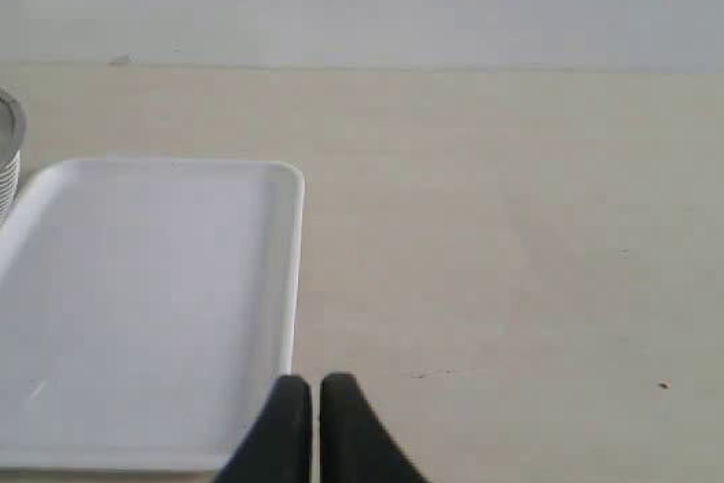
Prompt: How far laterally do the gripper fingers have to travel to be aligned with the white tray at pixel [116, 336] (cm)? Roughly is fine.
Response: left: 11 cm

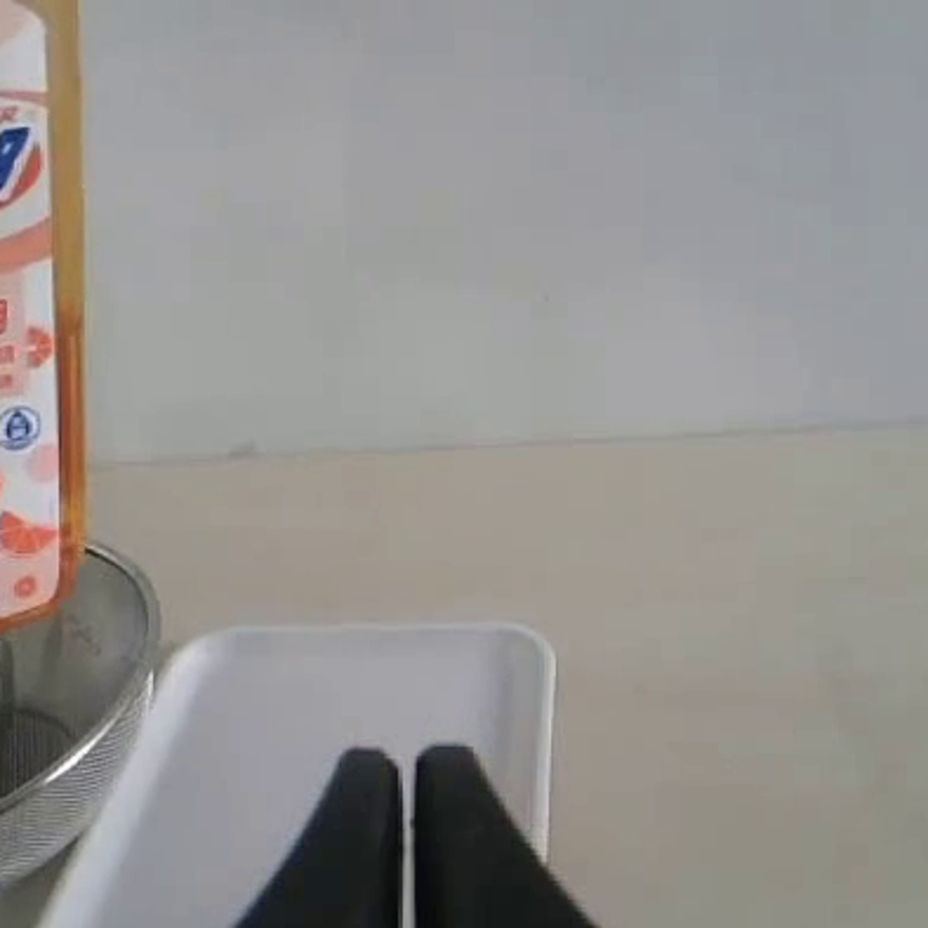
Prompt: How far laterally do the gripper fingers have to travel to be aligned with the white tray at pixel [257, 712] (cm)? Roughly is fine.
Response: left: 7 cm

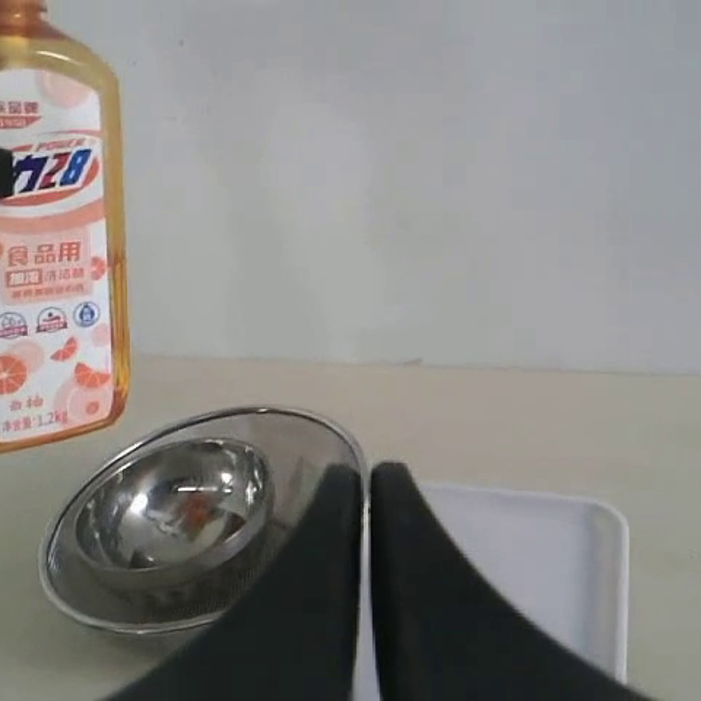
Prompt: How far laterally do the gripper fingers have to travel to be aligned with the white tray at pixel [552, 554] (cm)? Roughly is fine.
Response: right: 13 cm

